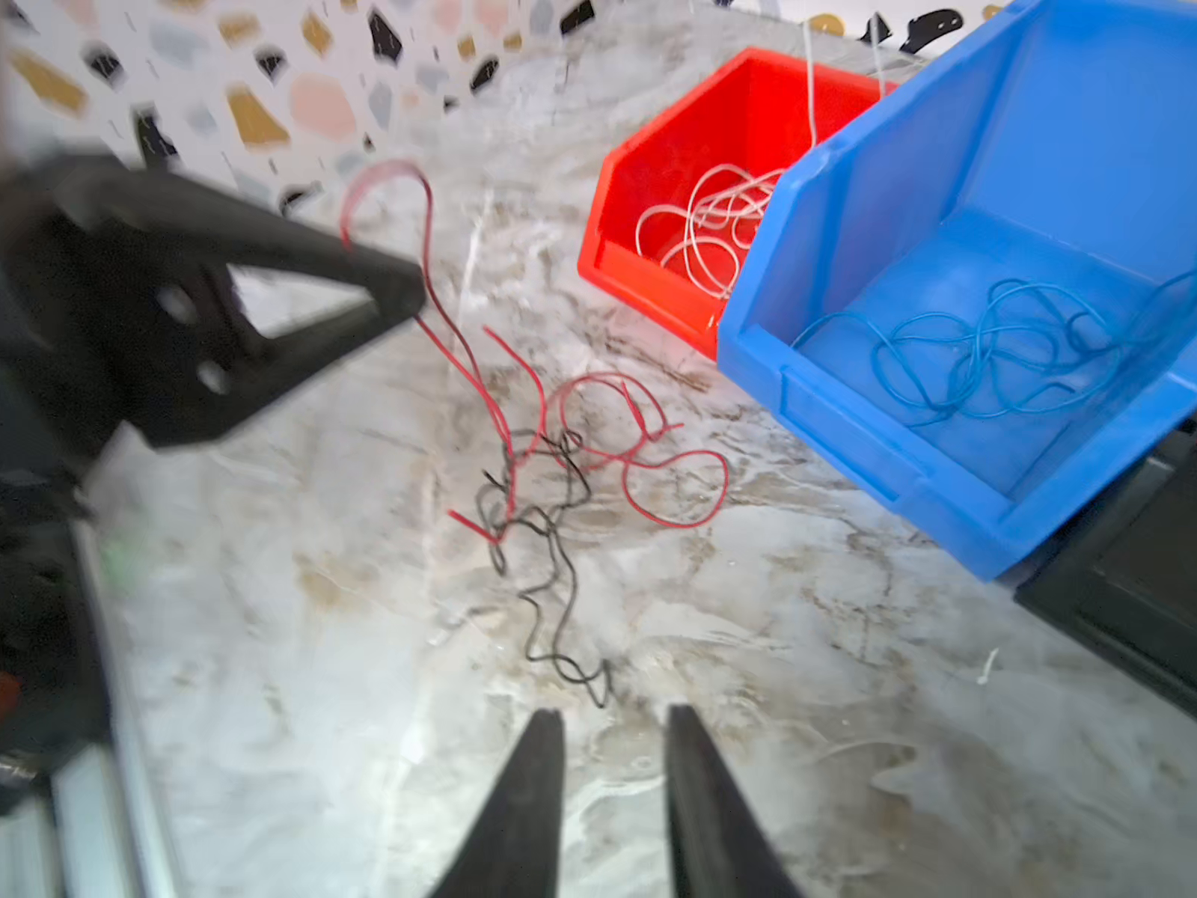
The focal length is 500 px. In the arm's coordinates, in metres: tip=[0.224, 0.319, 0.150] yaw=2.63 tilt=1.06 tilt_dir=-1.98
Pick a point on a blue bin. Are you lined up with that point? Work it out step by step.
Blue bin: at (1118, 138)
Where the gripper would land, going straight down: (678, 774)
Error right in the image ~ 0.255 m
Error up in the image ~ 0.265 m
Image right, in the arm's axes = (cos(yaw), sin(yaw)) = (cos(2.63), sin(2.63)) = (-0.872, 0.490)
Image up, in the arm's axes = (-sin(yaw), cos(yaw)) = (-0.490, -0.872)
Move = error right * image right + error up * image up = 0.255 * (-0.872, 0.490) + 0.265 * (-0.490, -0.872) = (-0.352, -0.106) m
Goal = tip + move = (0.224, 0.319) + (-0.352, -0.106) = (-0.128, 0.213) m
Length of the move = sqrt((-0.352)**2 + (-0.106)**2) = 0.368 m
Lined up (within 0.02 m)? 0.368 >= 0.02, so no
